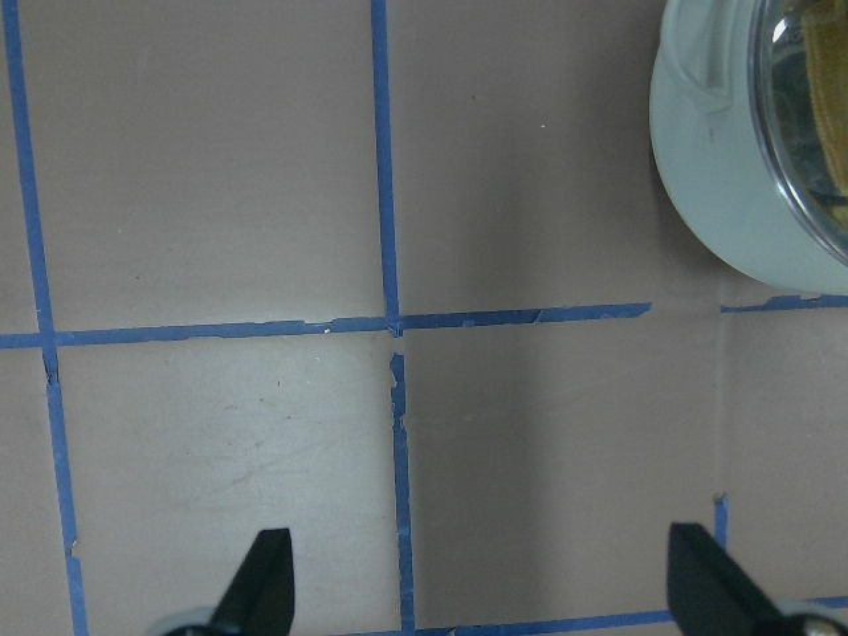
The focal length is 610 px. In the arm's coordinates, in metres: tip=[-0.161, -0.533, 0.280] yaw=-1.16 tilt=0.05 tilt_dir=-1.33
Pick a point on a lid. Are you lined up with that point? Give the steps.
Lid: at (814, 40)
Going straight down, the gripper lands at: (425, 356)
Error right in the picture ≈ 0.189 m
Error up in the picture ≈ 0.176 m
Picture right, in the arm's axes = (cos(yaw), sin(yaw)) = (cos(-1.16), sin(-1.16)) = (0.399, -0.917)
Picture up, in the arm's axes = (-sin(yaw), cos(yaw)) = (0.917, 0.399)
Move = error right × picture right + error up × picture up = 0.189 × (0.399, -0.917) + 0.176 × (0.917, 0.399) = (0.237, -0.103) m
New position = tip + move = (-0.161, -0.533) + (0.237, -0.103) = (0.076, -0.636) m
Length of the move = √(0.237² + (-0.103)²) = 0.258 m
Lined up (within 0.02 m)? 0.258 ≥ 0.02, so no
